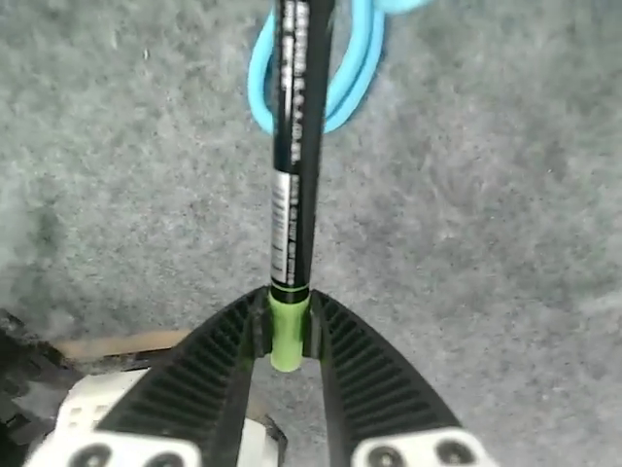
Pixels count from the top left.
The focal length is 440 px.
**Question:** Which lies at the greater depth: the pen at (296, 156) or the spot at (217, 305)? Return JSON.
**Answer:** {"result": "spot at (217, 305)"}

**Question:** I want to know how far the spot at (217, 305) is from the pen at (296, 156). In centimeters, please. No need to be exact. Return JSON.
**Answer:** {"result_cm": 11}

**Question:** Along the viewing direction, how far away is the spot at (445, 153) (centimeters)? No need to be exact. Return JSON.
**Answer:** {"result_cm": 16}

